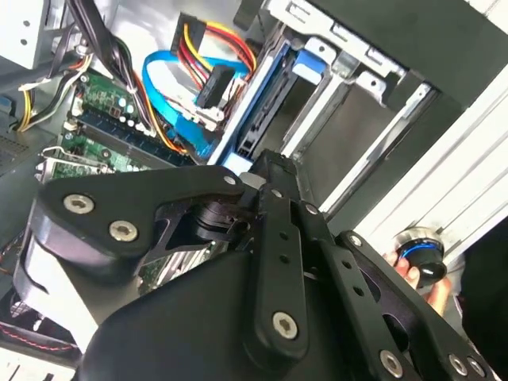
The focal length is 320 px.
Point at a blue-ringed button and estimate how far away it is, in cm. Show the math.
Location: (421, 257)
Edge pixels: (406, 228), (439, 279)
Apparent size = sqrt((439 - 406)^2 + (279 - 228)^2) = 61 px
Physical size ≈ 7.5 cm
Depth = focal length * physical size / apparent size = 320 * 7.5 / 61 = 39.3 cm
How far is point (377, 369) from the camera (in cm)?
6.2
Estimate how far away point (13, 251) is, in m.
0.376
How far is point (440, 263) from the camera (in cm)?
39.6
